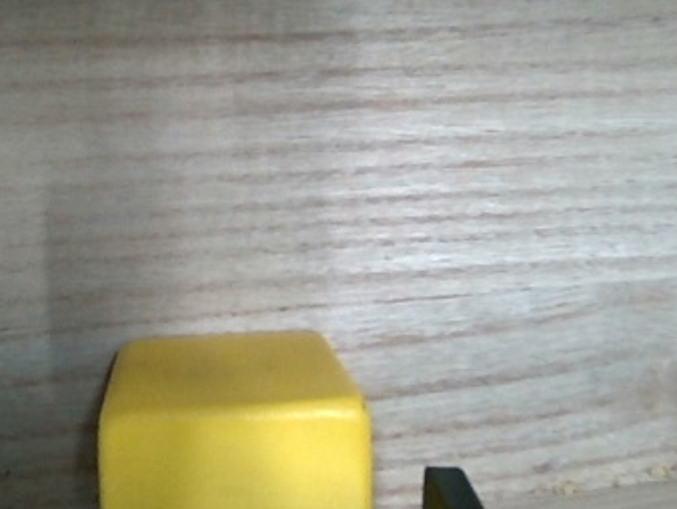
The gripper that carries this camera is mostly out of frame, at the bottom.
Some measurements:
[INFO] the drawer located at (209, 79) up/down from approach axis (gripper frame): up by 0.086 m
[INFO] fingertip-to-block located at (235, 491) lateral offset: right by 0.007 m
